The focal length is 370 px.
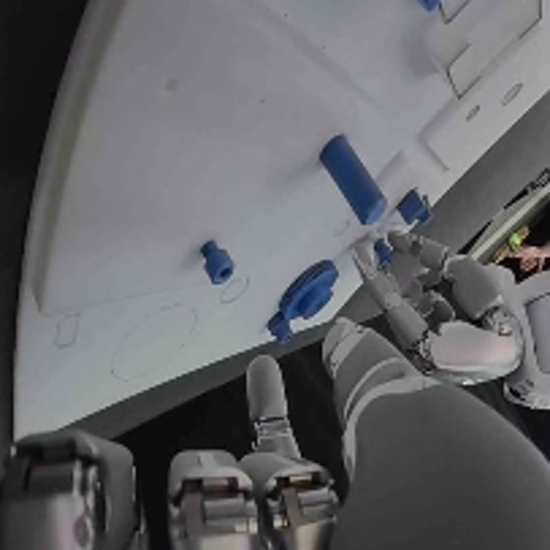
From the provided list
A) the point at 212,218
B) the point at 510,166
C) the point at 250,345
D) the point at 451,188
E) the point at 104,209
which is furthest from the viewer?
the point at 510,166

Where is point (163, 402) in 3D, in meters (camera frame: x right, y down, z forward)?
(-0.105, 0.088, 0.323)

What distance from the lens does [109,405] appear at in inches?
9.52

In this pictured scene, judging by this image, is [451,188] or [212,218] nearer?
[212,218]

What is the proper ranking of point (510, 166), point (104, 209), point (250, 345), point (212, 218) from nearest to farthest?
point (104, 209), point (212, 218), point (250, 345), point (510, 166)

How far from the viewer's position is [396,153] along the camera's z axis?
0.841 ft

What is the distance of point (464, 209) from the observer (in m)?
0.53

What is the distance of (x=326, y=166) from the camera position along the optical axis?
18.4 cm

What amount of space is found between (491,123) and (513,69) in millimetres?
73

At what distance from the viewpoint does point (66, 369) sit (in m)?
0.18

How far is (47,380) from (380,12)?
0.695 ft

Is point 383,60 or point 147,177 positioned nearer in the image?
point 147,177

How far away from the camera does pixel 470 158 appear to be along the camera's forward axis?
347mm

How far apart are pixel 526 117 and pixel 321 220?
1.011 feet

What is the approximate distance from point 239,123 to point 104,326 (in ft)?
0.36

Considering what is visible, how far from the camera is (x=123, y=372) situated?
0.745 ft

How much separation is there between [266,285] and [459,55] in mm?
181

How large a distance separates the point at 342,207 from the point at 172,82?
6.82 inches

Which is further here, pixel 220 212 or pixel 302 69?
pixel 220 212

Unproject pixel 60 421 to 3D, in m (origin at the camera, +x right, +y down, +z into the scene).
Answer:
(-0.140, 0.063, 0.209)

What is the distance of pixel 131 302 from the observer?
188 mm

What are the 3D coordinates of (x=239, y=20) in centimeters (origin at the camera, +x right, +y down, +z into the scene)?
(-1.3, -6.4, 11.0)

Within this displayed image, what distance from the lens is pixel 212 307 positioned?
25.2 centimetres
